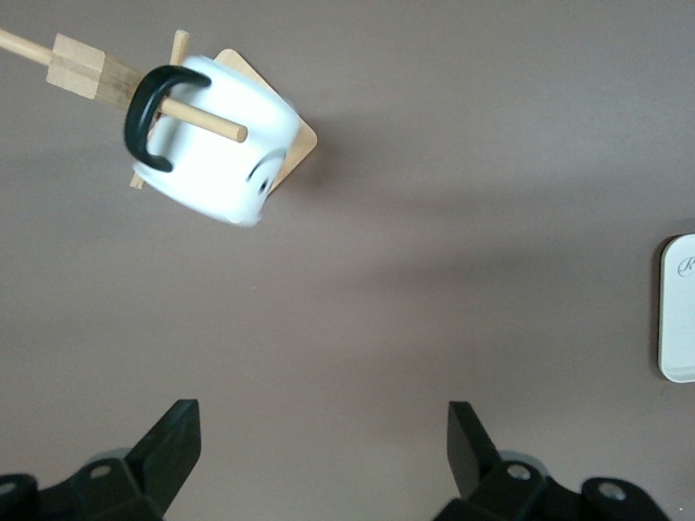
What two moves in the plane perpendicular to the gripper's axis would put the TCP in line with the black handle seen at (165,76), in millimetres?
Left by 92 mm; up by 160 mm
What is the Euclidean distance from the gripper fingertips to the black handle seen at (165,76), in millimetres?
About 202 mm
